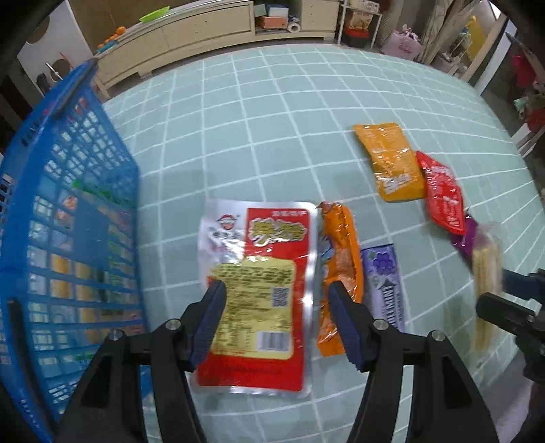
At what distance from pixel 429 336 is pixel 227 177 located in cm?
17.3

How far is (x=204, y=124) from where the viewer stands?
18.8 centimetres

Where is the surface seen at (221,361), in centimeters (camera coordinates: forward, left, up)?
(12.2, 3.8, -9.4)

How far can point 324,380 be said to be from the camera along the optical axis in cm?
11.8

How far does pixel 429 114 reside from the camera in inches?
8.06

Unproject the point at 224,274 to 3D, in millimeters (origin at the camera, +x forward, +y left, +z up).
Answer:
(142, 35, -32)

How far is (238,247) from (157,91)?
0.852 feet

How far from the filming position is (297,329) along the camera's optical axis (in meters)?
0.131

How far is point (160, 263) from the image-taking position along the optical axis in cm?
14.5

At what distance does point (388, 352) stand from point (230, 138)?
197 millimetres

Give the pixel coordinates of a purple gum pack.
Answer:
[385, 283]

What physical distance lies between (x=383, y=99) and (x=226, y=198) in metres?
0.233

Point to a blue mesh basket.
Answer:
(68, 239)

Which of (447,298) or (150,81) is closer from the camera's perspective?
(447,298)

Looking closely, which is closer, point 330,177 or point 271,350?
point 271,350

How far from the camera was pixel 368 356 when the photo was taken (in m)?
0.061

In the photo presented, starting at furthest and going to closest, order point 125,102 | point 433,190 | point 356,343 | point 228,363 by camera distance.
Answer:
point 125,102
point 433,190
point 228,363
point 356,343

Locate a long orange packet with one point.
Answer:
(337, 266)

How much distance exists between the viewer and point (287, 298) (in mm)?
137

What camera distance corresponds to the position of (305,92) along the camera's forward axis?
0.204m
